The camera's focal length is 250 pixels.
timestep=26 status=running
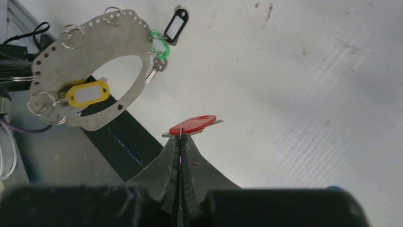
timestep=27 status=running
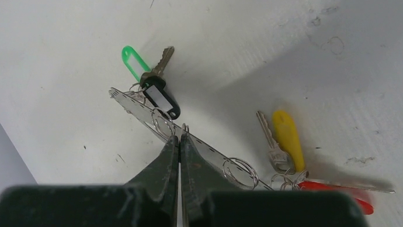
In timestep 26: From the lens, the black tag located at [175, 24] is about 33.7 cm away.
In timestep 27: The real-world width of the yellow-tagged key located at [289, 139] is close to 1.5 cm.
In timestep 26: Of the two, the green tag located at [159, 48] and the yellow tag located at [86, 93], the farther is the green tag.
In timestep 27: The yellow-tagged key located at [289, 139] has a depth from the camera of 18.2 cm.
